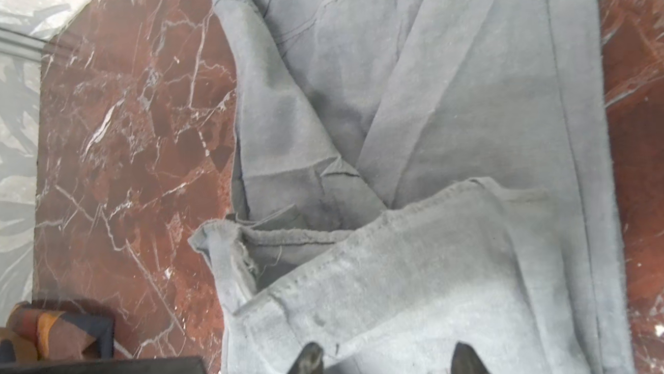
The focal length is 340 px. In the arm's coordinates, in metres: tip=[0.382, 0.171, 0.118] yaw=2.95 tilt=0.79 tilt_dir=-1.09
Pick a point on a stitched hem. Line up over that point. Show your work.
Stitched hem: at (383, 219)
Where the gripper would land: (450, 309)
Error right in the image ~ -0.019 m
Error up in the image ~ 0.034 m
Image right, in the arm's axes = (cos(yaw), sin(yaw)) = (cos(2.95), sin(2.95)) = (-0.982, 0.190)
Image up, in the arm's axes = (-sin(yaw), cos(yaw)) = (-0.190, -0.982)
Move = error right * image right + error up * image up = -0.019 * (-0.982, 0.190) + 0.034 * (-0.190, -0.982) = (0.012, -0.037) m
New position = tip + move = (0.382, 0.171) + (0.012, -0.037) = (0.394, 0.134) m
Distance to move = sqrt(0.012**2 + (-0.037)**2) = 0.039 m
Lined up before the move (within 0.02 m)? 0.039 >= 0.02, so no
